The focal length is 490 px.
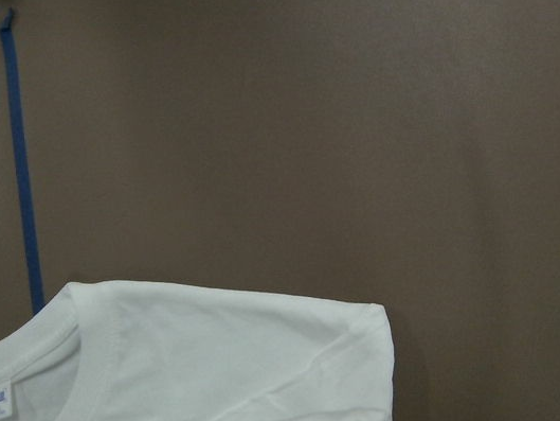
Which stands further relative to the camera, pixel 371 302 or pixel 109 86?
pixel 109 86

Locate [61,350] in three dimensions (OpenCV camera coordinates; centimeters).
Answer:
(-14.8, 9.5, 33.9)

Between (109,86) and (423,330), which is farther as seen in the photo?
(109,86)

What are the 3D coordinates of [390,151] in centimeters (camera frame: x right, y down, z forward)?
(6.9, -3.7, 30.3)

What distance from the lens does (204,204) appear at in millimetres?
327

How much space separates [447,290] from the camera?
0.949ft

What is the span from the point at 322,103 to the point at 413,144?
0.064m

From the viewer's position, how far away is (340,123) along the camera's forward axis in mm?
311

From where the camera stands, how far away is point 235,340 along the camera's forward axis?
12.30 inches

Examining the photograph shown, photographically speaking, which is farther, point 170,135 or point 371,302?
point 170,135

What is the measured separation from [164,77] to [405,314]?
22.3 cm

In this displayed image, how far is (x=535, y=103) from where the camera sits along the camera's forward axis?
0.937 ft

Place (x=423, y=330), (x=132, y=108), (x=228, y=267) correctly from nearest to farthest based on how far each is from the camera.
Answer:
(x=423, y=330) < (x=228, y=267) < (x=132, y=108)

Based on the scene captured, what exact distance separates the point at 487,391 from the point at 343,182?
14.9 centimetres

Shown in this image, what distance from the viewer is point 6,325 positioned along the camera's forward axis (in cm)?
35.2

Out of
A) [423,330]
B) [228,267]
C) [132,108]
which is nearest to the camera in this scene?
[423,330]

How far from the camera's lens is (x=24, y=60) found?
36.5cm

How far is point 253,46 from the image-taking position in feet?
1.076

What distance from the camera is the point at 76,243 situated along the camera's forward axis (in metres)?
0.345

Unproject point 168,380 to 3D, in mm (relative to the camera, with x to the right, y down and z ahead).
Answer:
(-72, 110, 321)

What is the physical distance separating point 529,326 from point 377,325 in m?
0.087

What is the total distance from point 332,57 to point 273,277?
0.481ft

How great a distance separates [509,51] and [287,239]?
178 millimetres
